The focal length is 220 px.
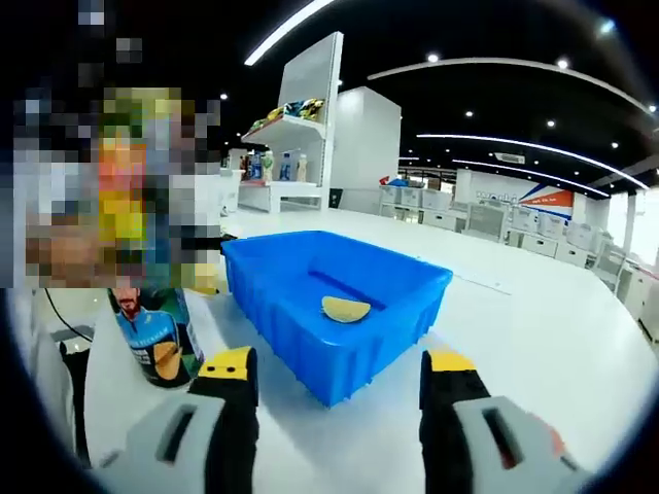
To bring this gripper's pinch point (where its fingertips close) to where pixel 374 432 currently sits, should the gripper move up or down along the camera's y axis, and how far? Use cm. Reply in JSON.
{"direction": "down", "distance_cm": 6.7}

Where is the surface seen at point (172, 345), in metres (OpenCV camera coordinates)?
(-0.116, 0.067, 0.105)

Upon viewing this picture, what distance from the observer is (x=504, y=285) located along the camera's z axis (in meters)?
0.347

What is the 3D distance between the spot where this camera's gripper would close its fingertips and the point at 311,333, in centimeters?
3.4

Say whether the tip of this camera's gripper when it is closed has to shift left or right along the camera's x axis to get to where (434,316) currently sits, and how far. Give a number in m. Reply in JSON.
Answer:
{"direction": "right", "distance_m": 0.089}

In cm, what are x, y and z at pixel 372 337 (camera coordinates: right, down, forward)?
(1.7, 4.9, 11.2)

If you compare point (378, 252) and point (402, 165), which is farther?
point (402, 165)

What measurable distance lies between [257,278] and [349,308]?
11.4 cm

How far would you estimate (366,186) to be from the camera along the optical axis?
9.690 feet

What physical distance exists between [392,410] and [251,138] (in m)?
1.671

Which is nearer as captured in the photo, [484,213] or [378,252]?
[378,252]

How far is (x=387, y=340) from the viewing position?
13.8cm

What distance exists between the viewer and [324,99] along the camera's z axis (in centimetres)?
112.2

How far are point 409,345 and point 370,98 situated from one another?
334.4 centimetres

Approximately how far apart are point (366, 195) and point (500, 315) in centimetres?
197.0

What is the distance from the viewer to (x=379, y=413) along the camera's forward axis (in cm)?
12.1

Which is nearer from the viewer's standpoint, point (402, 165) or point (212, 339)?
point (212, 339)

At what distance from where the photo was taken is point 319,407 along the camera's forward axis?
0.412 ft

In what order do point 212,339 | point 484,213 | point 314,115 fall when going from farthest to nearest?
point 484,213 → point 314,115 → point 212,339

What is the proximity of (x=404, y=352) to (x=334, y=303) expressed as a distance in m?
0.098

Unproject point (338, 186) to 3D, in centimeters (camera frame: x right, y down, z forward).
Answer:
(-3.0, -86.8, 298.4)

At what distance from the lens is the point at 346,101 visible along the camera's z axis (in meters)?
2.682

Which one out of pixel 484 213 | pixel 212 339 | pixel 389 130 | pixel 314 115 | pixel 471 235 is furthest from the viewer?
pixel 389 130

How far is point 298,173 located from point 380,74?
2.447 metres

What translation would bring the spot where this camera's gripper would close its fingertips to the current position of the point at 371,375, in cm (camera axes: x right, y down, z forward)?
(1.2, 4.3, 1.9)

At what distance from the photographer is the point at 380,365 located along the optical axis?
6.06 inches

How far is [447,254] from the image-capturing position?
0.543m
